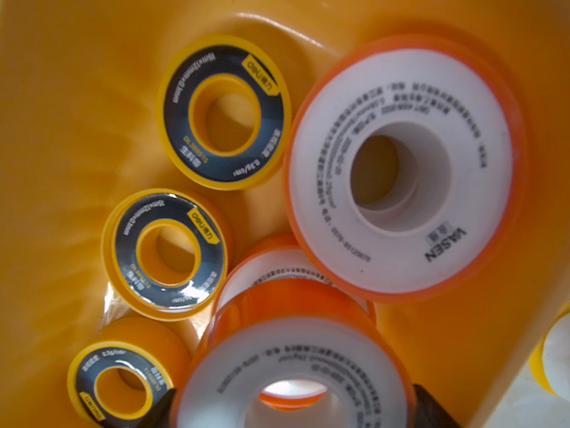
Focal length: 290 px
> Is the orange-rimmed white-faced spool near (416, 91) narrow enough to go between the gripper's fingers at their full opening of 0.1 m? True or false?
true
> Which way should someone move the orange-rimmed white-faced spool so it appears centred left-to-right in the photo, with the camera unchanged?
left
